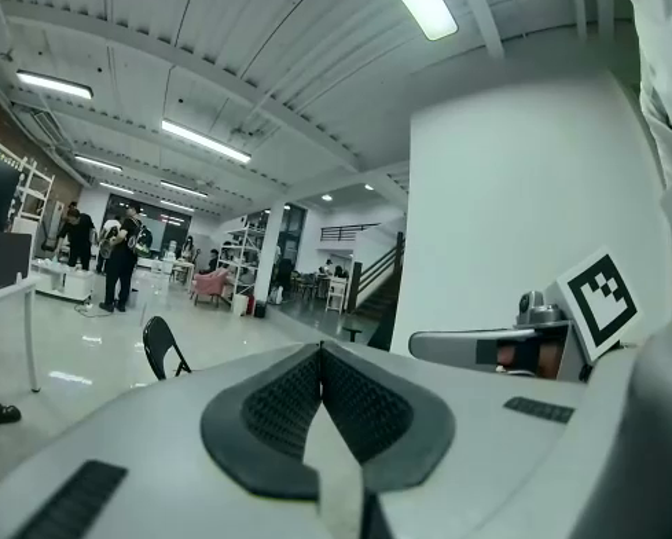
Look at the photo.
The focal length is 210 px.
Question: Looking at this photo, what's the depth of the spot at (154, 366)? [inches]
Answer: ~25.1 in

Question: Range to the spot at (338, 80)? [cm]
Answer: ~146.2 cm

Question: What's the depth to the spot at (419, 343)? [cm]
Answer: ~18.8 cm

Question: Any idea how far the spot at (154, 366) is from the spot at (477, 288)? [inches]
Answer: ~59.3 in

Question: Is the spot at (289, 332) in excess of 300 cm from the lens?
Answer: yep

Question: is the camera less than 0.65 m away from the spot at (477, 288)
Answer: nope

